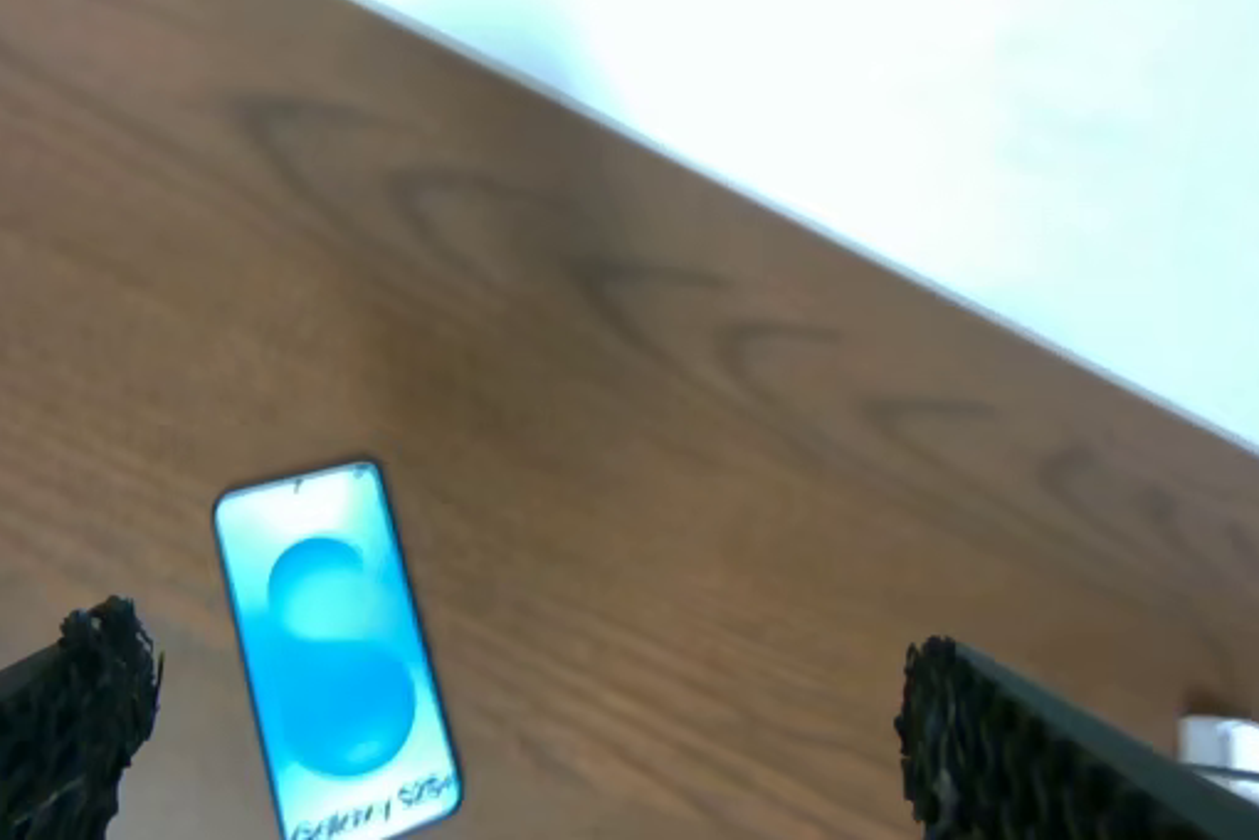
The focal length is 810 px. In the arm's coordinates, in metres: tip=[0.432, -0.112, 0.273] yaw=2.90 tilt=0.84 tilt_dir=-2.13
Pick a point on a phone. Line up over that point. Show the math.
Phone: pixel (354, 732)
Spot straight below the gripper: (309, 667)
Gap right in the picture: about 0.021 m
Gap up in the picture: about -0.026 m
Picture right, in the arm's axes = (cos(yaw), sin(yaw)) = (cos(2.90), sin(2.90)) = (-0.971, 0.239)
Picture up, in the arm's axes = (-sin(yaw), cos(yaw)) = (-0.239, -0.971)
Move = gap right * picture right + gap up * picture up = 0.021 * (-0.971, 0.239) + (-0.026) * (-0.239, -0.971) = (-0.014, 0.030) m
Goal = tip + move = (0.432, -0.112) + (-0.014, 0.030) = (0.418, -0.082) m
Distance to move = sqrt((-0.014)^2 + 0.030^2) = 0.033 m
Lined up before the move (within 0.02 m)? 0.033 >= 0.02, so no
